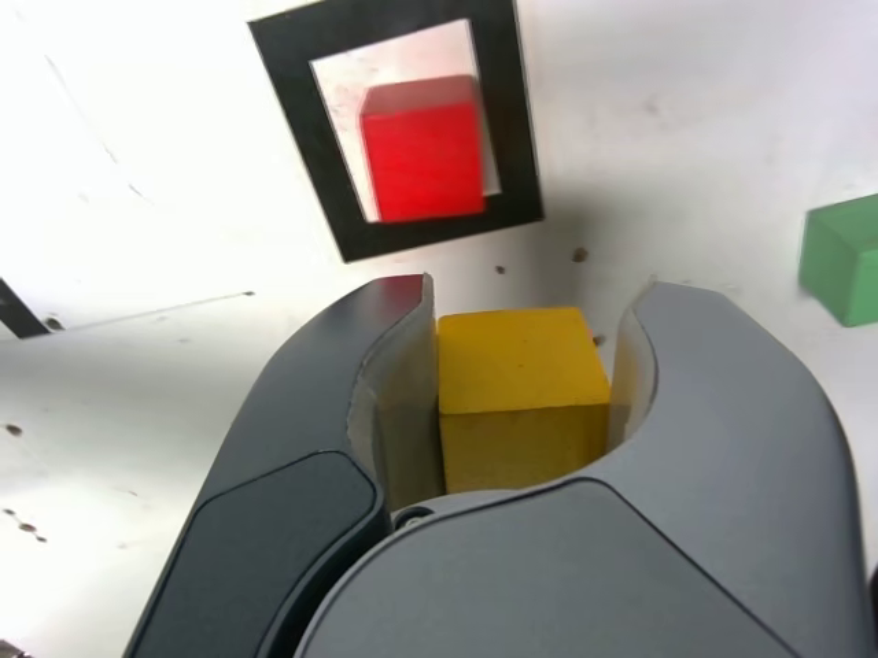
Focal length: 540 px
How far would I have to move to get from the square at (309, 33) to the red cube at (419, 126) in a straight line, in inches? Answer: about 2.5in
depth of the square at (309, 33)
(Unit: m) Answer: about 0.199m
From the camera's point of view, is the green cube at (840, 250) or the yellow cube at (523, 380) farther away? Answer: the green cube
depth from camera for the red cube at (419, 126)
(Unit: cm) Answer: about 18.0cm
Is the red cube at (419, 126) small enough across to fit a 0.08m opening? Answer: yep
